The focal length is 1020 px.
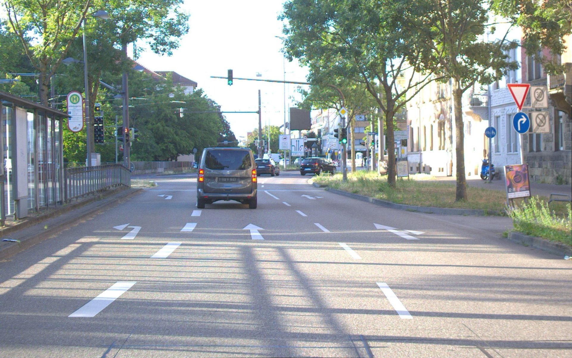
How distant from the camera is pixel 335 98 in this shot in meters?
54.7

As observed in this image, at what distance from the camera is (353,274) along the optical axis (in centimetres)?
1393

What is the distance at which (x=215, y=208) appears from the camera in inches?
1251

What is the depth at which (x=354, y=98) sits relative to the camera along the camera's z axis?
182 feet

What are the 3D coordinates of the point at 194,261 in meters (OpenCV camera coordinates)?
(-1.37, 1.29, 15.48)

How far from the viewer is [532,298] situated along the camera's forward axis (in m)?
11.7

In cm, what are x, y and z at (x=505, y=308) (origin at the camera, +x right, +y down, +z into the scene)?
(237, 141, 1091)

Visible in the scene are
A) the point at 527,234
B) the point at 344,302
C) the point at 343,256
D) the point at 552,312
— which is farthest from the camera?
the point at 527,234

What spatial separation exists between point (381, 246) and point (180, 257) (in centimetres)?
411

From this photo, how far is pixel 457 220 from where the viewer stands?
26137mm

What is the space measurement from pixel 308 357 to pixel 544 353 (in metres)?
1.97

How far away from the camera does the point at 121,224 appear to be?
24268 millimetres

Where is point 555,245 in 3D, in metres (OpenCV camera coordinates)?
(4.72, 1.22, 17.75)

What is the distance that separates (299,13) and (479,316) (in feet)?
100

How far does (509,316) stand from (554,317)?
45 centimetres

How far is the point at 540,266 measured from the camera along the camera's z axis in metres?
15.1

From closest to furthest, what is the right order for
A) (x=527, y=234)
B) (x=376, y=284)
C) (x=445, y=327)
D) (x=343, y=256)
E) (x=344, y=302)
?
(x=445, y=327) → (x=344, y=302) → (x=376, y=284) → (x=343, y=256) → (x=527, y=234)

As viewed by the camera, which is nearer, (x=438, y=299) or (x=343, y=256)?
(x=438, y=299)

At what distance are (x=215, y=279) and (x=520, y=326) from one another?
4.66 metres

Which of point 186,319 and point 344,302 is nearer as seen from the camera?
point 186,319

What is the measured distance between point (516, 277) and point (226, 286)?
13.0 ft

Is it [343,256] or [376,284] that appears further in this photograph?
[343,256]

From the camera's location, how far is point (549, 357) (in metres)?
8.25
